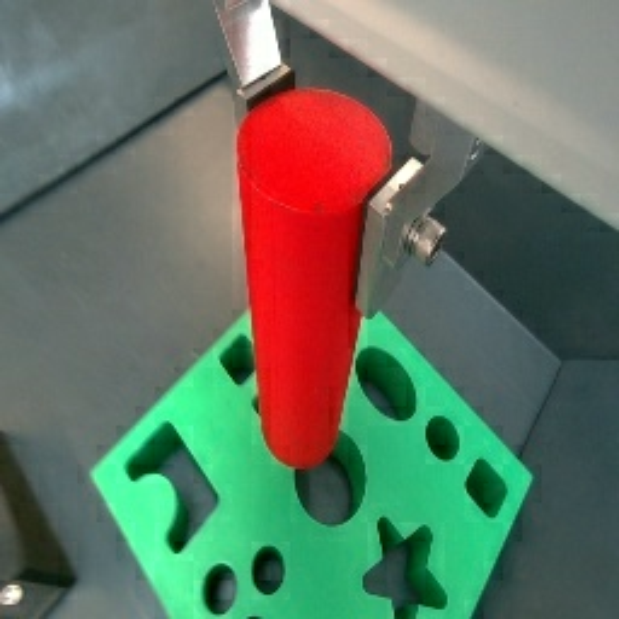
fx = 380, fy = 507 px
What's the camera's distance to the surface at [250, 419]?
11.2 inches
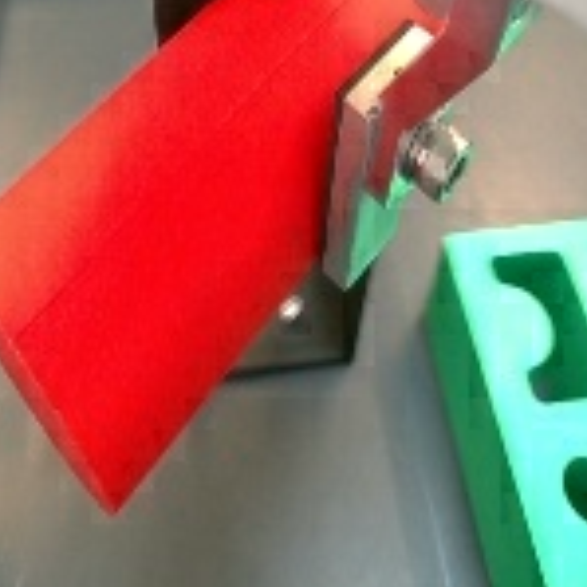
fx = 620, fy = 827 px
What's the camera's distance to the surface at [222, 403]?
12.6 inches
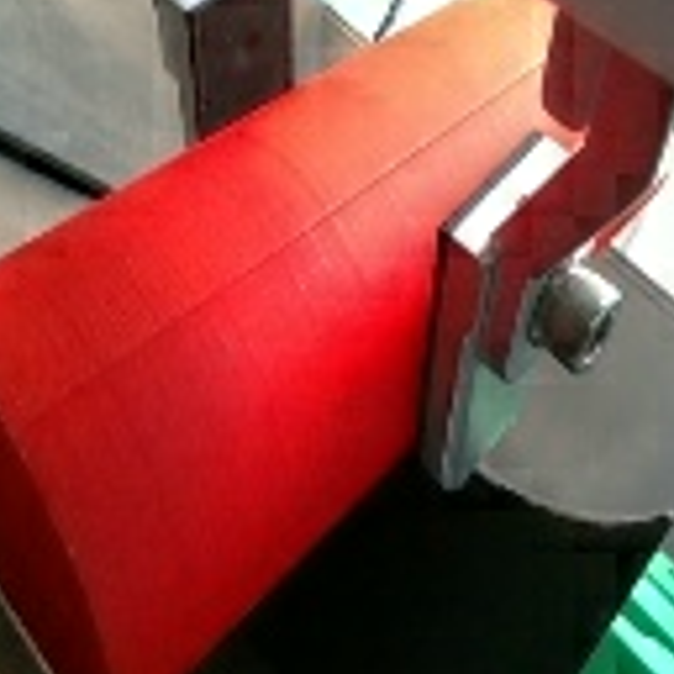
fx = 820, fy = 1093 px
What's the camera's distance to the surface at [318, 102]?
5.2 inches
